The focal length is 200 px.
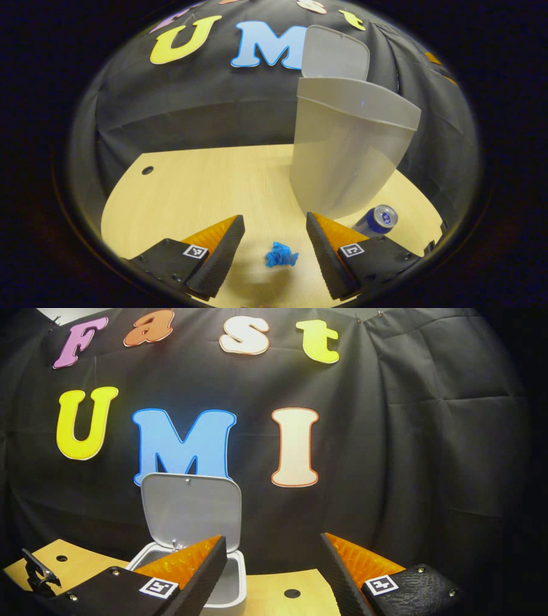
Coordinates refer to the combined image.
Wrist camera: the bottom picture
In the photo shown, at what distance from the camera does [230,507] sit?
374 millimetres

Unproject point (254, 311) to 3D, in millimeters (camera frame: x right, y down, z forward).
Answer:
(-87, -749, 605)

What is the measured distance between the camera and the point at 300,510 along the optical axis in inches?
26.86

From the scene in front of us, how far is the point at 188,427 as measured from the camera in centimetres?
57.6

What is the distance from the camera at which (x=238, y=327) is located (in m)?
0.592

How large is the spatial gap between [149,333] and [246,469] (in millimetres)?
744

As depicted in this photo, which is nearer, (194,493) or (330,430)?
(194,493)

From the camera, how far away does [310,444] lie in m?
0.676

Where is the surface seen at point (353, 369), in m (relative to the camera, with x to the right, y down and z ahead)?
(0.345, -0.452, 0.715)

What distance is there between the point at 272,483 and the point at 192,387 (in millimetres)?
454

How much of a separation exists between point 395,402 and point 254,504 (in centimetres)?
73.6

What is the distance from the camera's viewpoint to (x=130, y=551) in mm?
524

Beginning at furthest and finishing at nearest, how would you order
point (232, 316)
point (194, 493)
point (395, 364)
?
point (395, 364), point (232, 316), point (194, 493)

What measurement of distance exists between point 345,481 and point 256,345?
68.3 centimetres

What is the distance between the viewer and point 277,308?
0.632 metres

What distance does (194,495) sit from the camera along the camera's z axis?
349mm

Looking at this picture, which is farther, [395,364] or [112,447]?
[395,364]
